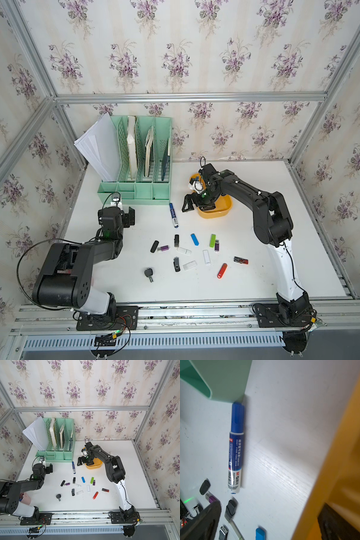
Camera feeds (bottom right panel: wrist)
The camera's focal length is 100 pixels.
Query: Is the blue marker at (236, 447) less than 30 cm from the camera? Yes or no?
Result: yes
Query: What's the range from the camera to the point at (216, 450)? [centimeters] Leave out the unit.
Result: 18.3
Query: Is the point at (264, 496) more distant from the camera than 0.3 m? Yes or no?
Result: no
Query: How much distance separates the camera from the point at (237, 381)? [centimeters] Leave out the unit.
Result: 11.0
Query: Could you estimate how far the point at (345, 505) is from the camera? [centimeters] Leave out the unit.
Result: 9.9
